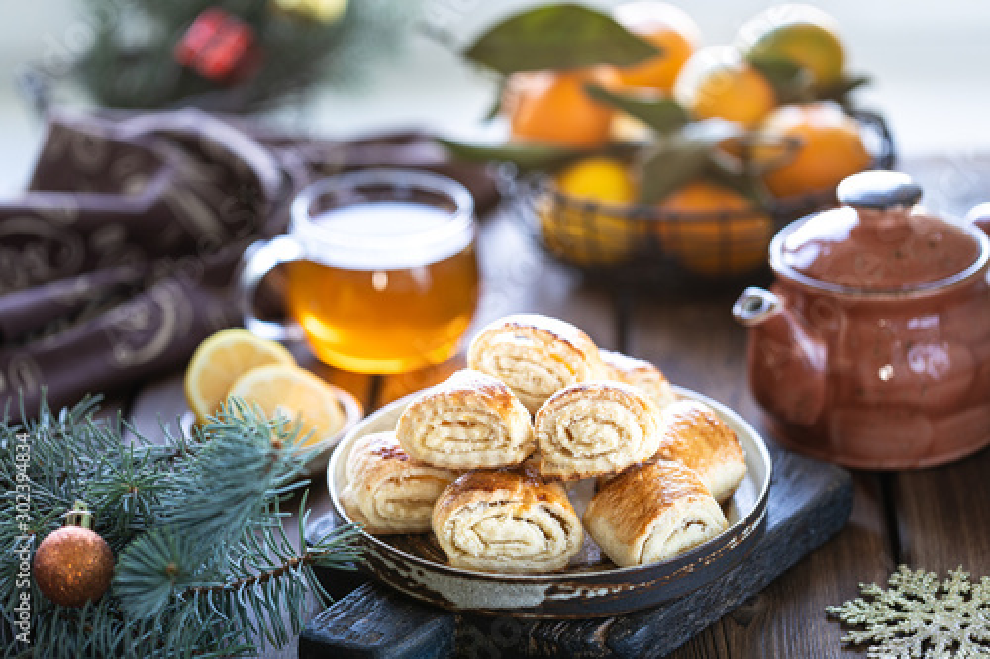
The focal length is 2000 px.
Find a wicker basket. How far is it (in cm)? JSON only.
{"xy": [670, 230], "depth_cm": 116.7}
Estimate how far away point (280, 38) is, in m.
1.470
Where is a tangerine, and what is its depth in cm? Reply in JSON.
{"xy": [713, 230], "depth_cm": 116.2}
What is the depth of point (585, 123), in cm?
123.1
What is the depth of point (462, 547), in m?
0.875
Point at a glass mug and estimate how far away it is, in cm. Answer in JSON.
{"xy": [373, 270], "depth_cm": 110.5}
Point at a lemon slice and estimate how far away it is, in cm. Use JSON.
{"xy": [294, 398], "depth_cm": 104.4}
